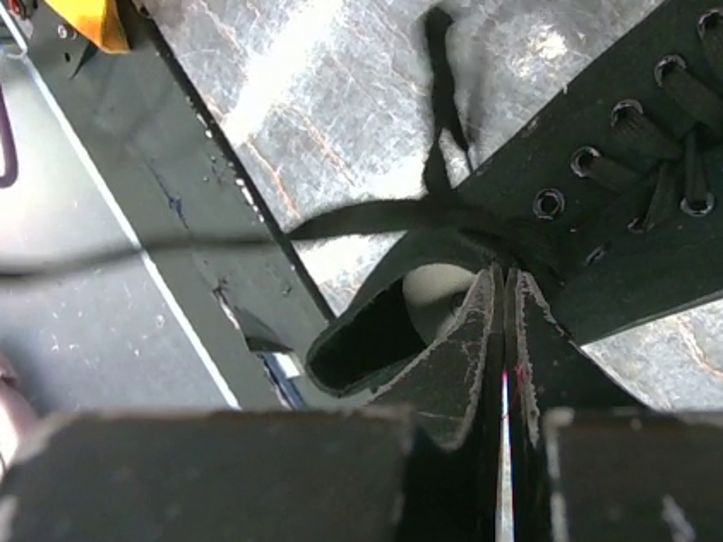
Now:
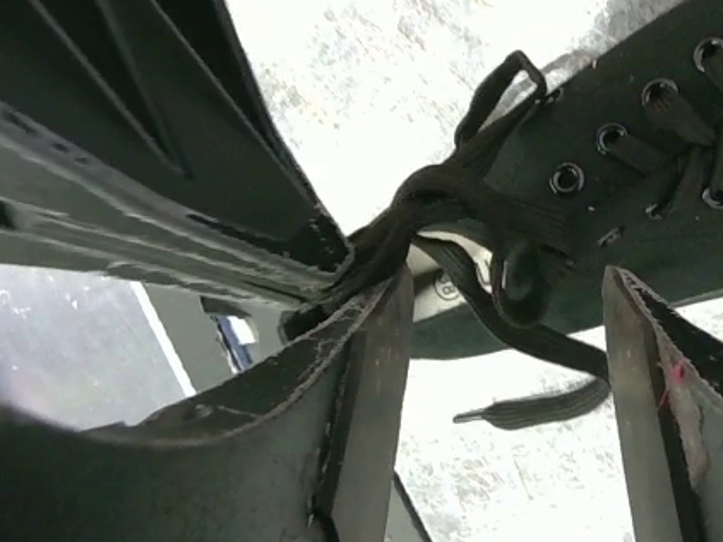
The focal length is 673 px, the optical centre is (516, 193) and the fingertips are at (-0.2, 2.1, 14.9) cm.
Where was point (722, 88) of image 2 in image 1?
[681, 104]
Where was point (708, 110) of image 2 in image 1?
[671, 126]
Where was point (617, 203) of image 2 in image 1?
[598, 222]
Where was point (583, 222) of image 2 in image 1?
[569, 243]
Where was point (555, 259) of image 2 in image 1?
[551, 280]
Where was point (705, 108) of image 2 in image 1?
[668, 125]
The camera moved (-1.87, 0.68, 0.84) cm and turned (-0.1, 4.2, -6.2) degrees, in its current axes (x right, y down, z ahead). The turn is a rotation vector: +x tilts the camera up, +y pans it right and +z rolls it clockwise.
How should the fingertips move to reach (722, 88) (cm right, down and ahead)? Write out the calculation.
Match in image 1: (681, 104)
Lens distortion: small
Corrected for the turn = (681, 104) rotated by (0.1, -4.2, 6.2) degrees = (638, 120)
Disparity in x = 638 - 722 = -84 px
Pixels from centre = 638 - 516 = 122 px
Depth = (focal length · move right - pixels from centre · move ahead) / disparity = (673 · (-1.87) - 122 · 0.84) / (-84) = (-1258.51 - 102.48) / (-84) = -1360.99 / (-84) = 16.2 cm
Right of the camera = (x - centre x) · depth / focal length = (722 - 516) · 16.2 / 673 = 5.0 cm
Down from the camera = (y - centre y) · depth / focal length = (88 - 193) · 16.2 / 673 = -2.5 cm
Offset = (right, down, depth) - fingertips = (5.0, -2.5, 16.2) - (-0.2, 2.1, 14.9) = (5.2, -4.6, 1.3) cm
Between the fingers? no
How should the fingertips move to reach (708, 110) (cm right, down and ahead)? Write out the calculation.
Match in image 1: (671, 126)
Lens distortion: small
Corrected for the turn = (671, 126) rotated by (0.1, -4.2, 6.2) degrees = (626, 140)
Disparity in x = 626 - 708 = -82 px
Pixels from centre = 626 - 516 = 110 px
Depth = (focal length · move right - pixels from centre · move ahead) / disparity = (673 · (-1.87) - 110 · 0.84) / (-82) = (-1258.51 - 92.4) / (-82) = -1350.91 / (-82) = 16.5 cm
Right of the camera = (x - centre x) · depth / focal length = (708 - 516) · 16.5 / 673 = 4.7 cm
Down from the camera = (y - centre y) · depth / focal length = (110 - 193) · 16.5 / 673 = -2.0 cm
Offset = (right, down, depth) - fingertips = (4.7, -2.0, 16.5) - (-0.2, 2.1, 14.9) = (4.9, -4.1, 1.6) cm
Between the fingers? no
